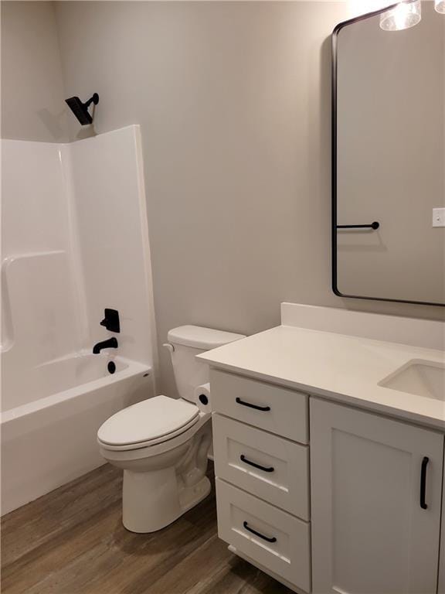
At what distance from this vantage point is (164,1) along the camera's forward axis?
2.07 m

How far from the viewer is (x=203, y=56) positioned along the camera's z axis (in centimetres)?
197

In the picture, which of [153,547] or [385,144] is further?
[153,547]

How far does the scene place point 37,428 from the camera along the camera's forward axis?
6.87 feet

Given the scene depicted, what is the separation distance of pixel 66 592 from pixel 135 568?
25 cm

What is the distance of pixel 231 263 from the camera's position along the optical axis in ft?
6.77

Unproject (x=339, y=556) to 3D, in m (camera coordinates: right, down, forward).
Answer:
(0.33, 0.74, 1.27)

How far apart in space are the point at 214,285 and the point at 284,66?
0.98m

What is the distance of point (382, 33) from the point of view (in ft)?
4.70

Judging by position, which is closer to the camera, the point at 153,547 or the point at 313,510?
the point at 313,510

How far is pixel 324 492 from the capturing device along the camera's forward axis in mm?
1265

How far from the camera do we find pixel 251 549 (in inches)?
59.5

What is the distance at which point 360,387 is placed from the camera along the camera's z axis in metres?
1.18

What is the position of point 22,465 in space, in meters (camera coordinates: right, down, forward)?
(-0.93, 0.78, 2.08)

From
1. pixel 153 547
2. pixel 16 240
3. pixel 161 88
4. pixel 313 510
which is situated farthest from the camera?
pixel 16 240

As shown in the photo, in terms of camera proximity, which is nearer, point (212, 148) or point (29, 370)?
point (212, 148)

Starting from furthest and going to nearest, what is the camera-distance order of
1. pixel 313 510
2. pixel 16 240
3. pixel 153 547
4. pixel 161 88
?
pixel 16 240, pixel 161 88, pixel 153 547, pixel 313 510

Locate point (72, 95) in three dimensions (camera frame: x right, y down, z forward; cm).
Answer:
(-92, -123, 274)

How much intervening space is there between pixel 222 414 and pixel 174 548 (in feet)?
2.25

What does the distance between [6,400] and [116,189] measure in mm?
1362

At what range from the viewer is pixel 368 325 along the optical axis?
1618 millimetres

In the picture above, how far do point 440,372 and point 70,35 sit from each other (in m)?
2.67

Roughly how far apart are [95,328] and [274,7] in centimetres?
205
